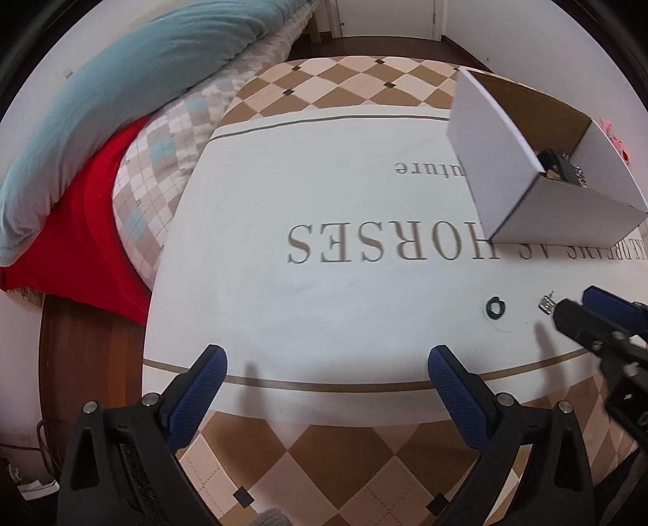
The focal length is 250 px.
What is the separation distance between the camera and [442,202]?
0.157 metres

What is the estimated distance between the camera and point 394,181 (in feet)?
0.551

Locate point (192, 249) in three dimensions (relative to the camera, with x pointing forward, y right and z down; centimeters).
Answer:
(17.2, -10.4, -2.0)

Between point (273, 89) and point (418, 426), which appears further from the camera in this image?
point (273, 89)

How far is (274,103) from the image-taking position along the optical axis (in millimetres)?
232

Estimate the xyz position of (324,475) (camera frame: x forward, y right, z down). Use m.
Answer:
(0.107, -0.001, 0.113)

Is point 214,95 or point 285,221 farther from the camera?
point 214,95

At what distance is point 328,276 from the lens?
0.149m

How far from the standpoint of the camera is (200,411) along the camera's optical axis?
7.8 cm

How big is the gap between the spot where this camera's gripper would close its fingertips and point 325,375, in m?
0.020

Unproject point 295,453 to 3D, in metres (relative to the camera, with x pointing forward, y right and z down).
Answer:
(0.114, -0.017, 0.101)

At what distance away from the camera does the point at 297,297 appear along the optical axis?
14.7 cm

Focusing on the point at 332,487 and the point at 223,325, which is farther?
the point at 223,325

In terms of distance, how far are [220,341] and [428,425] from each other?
0.439ft

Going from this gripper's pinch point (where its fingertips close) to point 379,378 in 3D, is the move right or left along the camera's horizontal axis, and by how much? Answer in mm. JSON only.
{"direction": "right", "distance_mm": 29}

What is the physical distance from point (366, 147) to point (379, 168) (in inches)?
1.09

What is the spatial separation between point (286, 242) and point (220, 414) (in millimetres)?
119

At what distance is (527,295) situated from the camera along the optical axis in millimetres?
125

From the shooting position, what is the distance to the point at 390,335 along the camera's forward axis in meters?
0.132

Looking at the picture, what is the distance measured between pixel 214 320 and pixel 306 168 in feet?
0.433

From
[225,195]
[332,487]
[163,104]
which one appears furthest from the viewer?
[163,104]

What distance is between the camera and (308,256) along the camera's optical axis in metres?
0.155

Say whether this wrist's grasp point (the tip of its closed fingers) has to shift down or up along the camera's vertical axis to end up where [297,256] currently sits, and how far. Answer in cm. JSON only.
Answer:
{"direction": "up", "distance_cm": 4.6}

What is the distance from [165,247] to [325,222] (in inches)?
5.37

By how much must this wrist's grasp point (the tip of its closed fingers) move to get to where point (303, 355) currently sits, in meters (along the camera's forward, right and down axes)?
(0.004, -0.012, 0.011)

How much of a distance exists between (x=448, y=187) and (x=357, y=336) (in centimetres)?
12.6

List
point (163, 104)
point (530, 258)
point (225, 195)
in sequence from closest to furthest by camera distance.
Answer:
point (530, 258), point (225, 195), point (163, 104)
